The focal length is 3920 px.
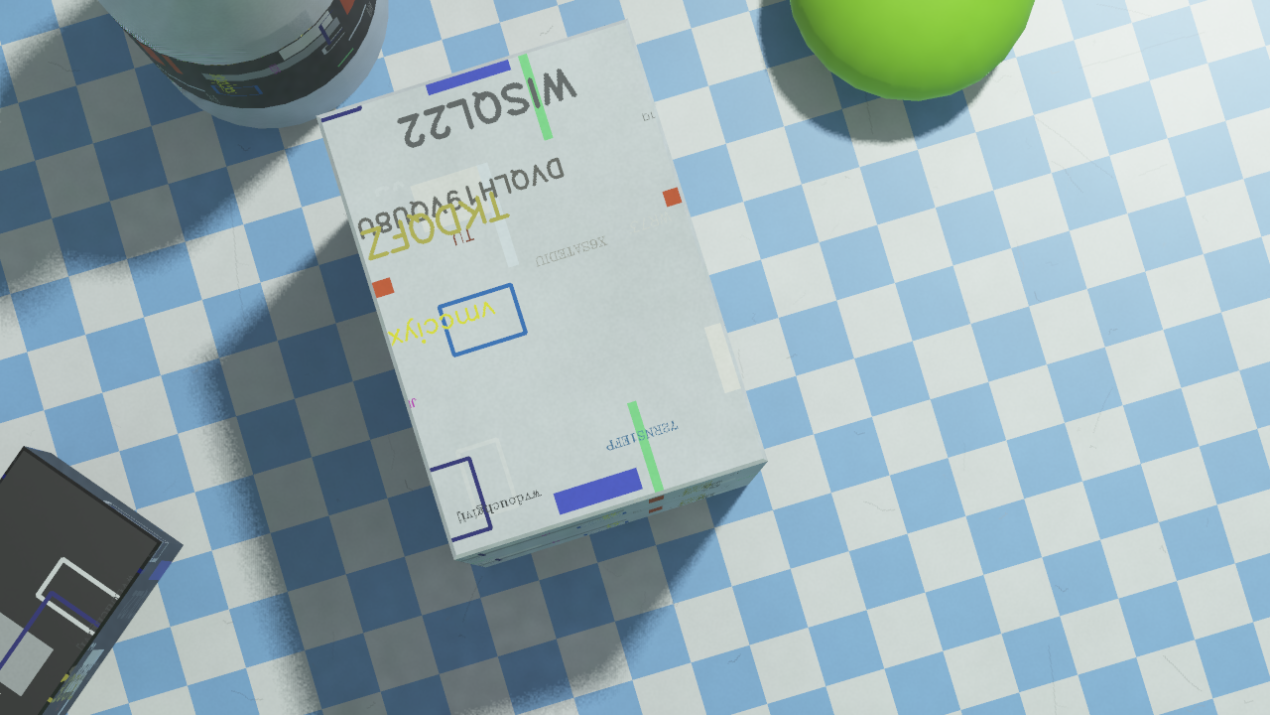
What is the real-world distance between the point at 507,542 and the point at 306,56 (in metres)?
0.139

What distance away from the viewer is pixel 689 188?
3.186ft

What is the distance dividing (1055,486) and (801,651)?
0.245ft

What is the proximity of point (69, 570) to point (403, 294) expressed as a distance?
15.4 centimetres

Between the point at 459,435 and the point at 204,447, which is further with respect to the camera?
the point at 204,447

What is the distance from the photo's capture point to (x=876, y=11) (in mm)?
921

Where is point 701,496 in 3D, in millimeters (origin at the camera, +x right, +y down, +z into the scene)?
(16, 33, 930)

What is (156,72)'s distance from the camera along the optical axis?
97.3 centimetres

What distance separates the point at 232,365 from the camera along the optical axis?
969 mm

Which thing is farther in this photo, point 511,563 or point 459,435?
point 511,563

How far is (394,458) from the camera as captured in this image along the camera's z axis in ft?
3.173

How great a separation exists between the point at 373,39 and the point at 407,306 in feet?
0.518

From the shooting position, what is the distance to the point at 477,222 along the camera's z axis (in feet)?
2.657

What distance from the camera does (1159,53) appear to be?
97.3 centimetres

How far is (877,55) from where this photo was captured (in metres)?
0.927

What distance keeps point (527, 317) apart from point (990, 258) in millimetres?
196

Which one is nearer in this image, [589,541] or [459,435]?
[459,435]

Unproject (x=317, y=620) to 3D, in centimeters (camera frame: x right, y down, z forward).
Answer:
(-7.8, 6.5, 96.5)

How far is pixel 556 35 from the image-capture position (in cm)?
97.4

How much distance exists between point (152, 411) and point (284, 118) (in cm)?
8.0

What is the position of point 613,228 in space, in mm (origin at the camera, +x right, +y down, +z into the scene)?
(-4, -27, 810)
